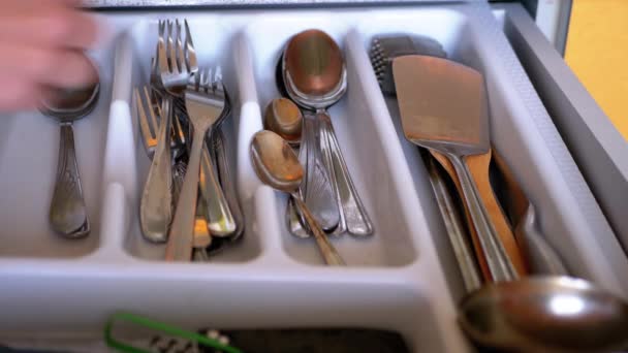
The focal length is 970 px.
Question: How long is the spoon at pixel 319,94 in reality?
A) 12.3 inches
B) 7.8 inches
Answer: B) 7.8 inches

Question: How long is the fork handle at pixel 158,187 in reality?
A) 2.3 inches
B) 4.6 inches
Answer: B) 4.6 inches

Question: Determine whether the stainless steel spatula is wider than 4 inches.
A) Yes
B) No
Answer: B) No

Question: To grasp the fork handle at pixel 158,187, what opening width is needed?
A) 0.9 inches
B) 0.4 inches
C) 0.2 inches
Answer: A) 0.9 inches

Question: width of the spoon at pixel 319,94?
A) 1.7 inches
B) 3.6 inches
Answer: A) 1.7 inches

